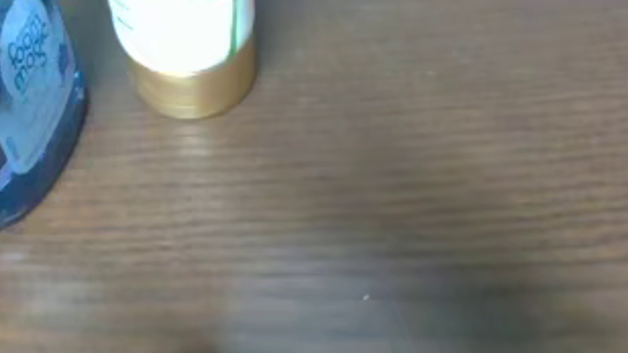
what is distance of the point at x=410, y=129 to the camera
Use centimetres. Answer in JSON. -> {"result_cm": 24.3}
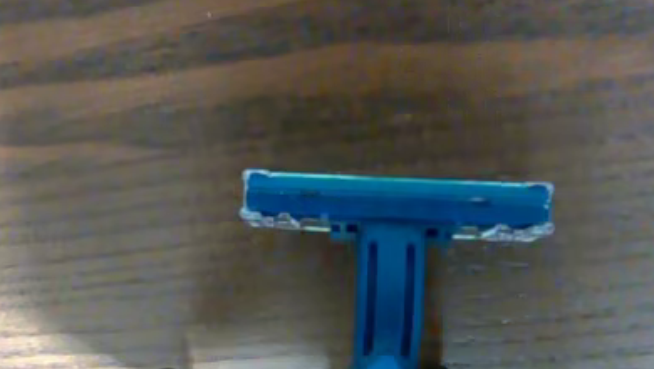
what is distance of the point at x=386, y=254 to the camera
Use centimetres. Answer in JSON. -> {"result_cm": 8.0}
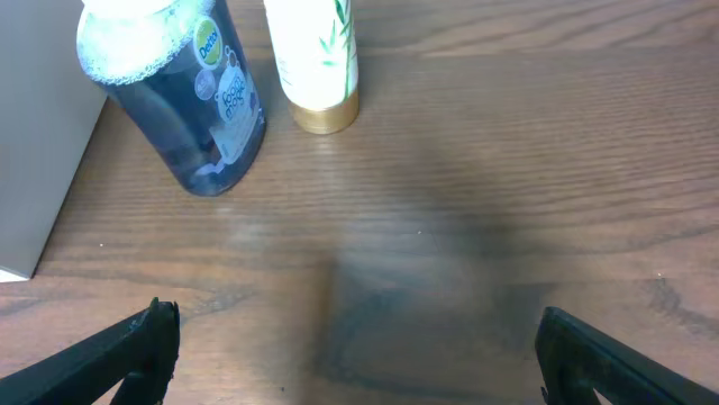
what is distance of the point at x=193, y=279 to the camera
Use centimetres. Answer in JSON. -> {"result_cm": 19.6}
